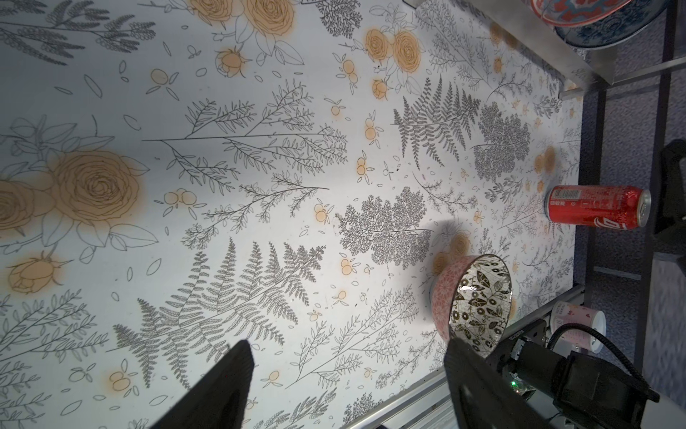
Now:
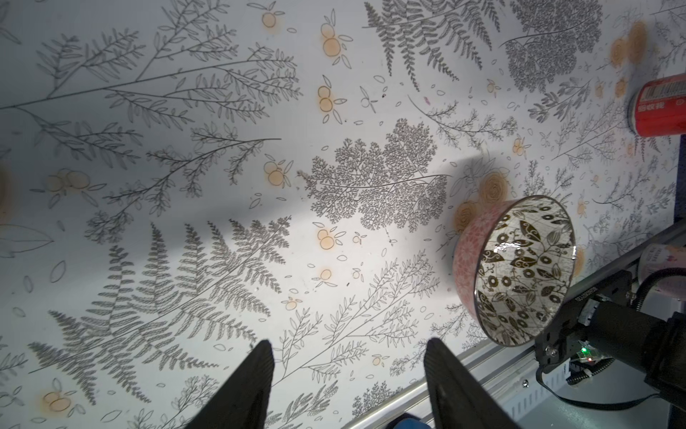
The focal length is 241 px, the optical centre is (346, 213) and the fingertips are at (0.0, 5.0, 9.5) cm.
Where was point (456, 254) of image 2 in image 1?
[435, 290]
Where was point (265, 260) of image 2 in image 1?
[302, 277]
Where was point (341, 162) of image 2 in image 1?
[364, 211]
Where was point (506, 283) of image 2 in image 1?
[465, 317]
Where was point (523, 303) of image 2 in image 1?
[476, 333]
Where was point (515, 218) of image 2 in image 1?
[474, 268]
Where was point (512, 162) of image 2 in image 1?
[472, 227]
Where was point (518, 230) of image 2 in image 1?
[475, 278]
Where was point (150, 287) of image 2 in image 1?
[217, 288]
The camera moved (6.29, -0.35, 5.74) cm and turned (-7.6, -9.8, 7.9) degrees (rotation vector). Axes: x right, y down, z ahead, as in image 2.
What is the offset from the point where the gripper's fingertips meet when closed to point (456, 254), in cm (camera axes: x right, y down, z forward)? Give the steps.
Match in image 1: (435, 290)
Lens distortion: small
With the camera's turn undone = (435, 290) rotated by (7.6, 9.8, -7.9) degrees = (490, 245)
Parallax in x = 490 - 456 = 34 px
Pixels from centre = 490 - 346 = 144 px
Depth = (focal length · move right - pixels from centre · move ahead) / parallax = (241 · 6.29 - 144 · 5.74) / 34 = (1515.89 - 826.56) / 34 = 689.33 / 34 = 20.3 cm
Right of the camera ≈ 9.3 cm
Down from the camera ≈ 3.3 cm
Offset = (right, down, depth) - fingertips = (9.3, 3.3, 20.3) - (0.0, 5.0, 9.5) = (9.3, -1.7, 10.8) cm
Between the fingers? no
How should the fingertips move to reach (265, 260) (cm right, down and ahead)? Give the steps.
Match in image 1: (302, 277)
Lens distortion: small
With the camera's turn undone = (302, 277) rotated by (7.6, 9.8, -7.9) degrees = (351, 246)
Parallax in x = 351 - 265 = 86 px
Pixels from centre = 351 - 346 = 5 px
Depth = (focal length · move right - pixels from centre · move ahead) / parallax = (241 · 6.29 - 5 · 5.74) / 86 = (1515.89 - 28.7) / 86 = 1487.19 / 86 = 17.3 cm
Right of the camera ≈ -5.8 cm
Down from the camera ≈ 3.2 cm
Offset = (right, down, depth) - fingertips = (-5.8, 3.2, 17.3) - (0.0, 5.0, 9.5) = (-5.8, -1.8, 7.8) cm
Between the fingers? no
